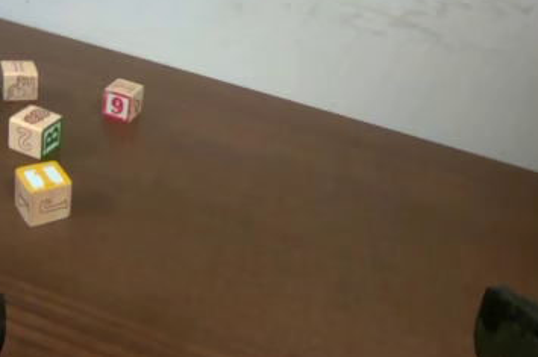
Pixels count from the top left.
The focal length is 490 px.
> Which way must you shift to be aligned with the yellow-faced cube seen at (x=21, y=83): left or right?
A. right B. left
B
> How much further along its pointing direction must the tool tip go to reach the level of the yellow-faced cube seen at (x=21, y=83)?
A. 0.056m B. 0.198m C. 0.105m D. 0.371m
D
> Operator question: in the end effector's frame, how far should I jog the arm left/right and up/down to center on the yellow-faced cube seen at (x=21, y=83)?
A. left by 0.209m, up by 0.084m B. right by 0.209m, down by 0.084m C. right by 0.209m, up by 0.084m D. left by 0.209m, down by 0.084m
D
